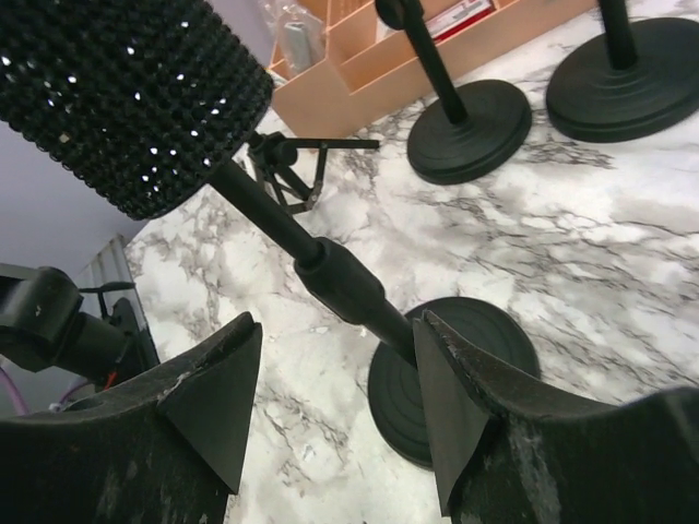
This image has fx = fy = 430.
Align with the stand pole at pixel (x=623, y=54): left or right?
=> right
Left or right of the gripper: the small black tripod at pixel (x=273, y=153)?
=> left
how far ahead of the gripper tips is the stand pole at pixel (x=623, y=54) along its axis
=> 0.220 m
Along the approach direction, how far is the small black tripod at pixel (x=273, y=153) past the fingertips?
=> 0.243 m
